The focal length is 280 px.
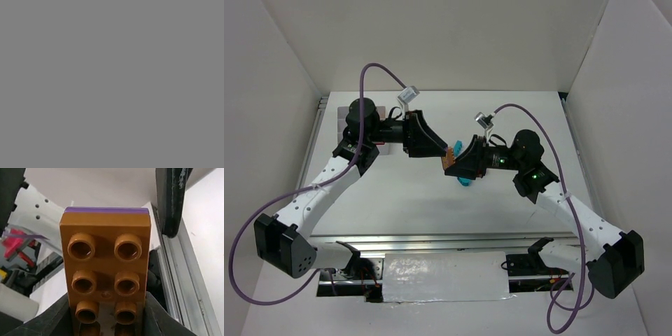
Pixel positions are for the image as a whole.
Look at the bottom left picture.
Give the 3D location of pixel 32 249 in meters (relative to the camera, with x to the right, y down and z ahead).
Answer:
(-0.412, -0.012, 1.472)

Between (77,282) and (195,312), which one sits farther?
(195,312)

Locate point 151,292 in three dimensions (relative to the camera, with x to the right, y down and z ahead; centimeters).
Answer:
(8.5, 8.5, 58.9)

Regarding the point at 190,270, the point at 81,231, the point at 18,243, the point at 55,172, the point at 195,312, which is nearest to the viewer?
the point at 81,231

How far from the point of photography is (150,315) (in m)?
0.107

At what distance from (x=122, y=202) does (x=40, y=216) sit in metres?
0.380

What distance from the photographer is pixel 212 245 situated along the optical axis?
22.01 inches

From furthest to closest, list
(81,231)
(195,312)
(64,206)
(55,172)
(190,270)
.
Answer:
(64,206) → (55,172) → (190,270) → (195,312) → (81,231)

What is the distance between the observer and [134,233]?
3.75 inches

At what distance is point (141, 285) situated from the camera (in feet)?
0.349

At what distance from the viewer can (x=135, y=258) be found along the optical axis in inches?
3.77

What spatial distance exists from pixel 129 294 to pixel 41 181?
2.347ft

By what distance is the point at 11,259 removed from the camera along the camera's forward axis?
148.2 cm

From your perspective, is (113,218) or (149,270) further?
(149,270)

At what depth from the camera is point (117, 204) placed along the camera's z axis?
2.678 ft

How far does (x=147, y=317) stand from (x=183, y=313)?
44.0 centimetres

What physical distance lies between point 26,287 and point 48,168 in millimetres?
2145

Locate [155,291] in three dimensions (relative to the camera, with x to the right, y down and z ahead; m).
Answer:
(0.093, 0.084, 0.592)

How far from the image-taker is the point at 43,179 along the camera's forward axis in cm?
75.8

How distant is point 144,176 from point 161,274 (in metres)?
0.290

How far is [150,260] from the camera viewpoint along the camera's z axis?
65.9 cm

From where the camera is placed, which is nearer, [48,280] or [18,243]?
[48,280]

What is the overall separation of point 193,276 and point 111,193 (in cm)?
35.7
